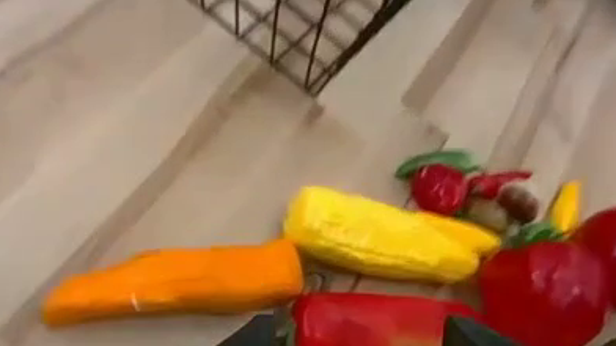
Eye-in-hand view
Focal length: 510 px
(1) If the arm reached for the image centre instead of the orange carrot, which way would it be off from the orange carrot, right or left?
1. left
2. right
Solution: 2. right
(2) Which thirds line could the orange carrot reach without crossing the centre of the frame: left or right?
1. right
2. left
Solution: 2. left
